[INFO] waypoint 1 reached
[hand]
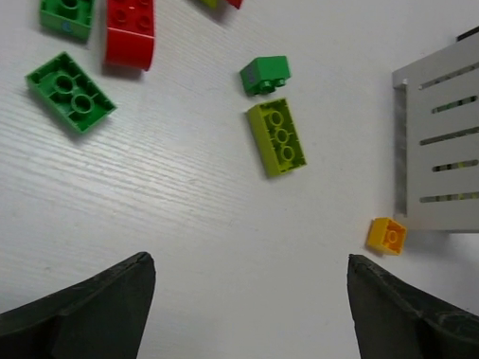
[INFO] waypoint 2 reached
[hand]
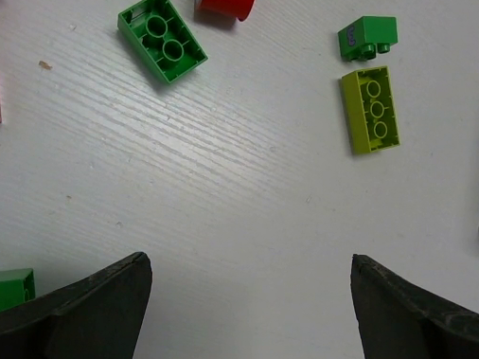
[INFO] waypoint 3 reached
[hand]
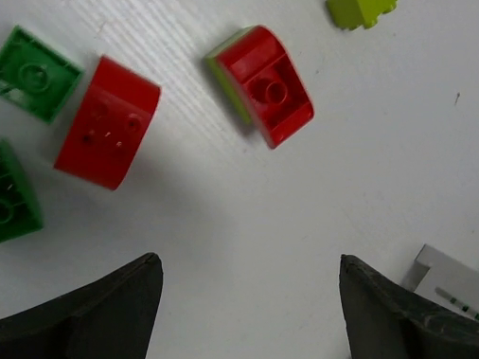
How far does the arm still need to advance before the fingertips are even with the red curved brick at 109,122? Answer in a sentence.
Measured along the approach axis, the fingertips are short of the red curved brick at 109,122 by 67 mm.

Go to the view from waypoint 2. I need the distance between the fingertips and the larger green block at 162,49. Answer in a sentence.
The Euclidean distance from the gripper fingertips to the larger green block at 162,49 is 155 mm.

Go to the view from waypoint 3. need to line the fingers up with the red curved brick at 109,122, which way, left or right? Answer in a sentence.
Relative to my fingers, the red curved brick at 109,122 is on my left.

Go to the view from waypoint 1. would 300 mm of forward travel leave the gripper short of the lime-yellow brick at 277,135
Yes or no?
no

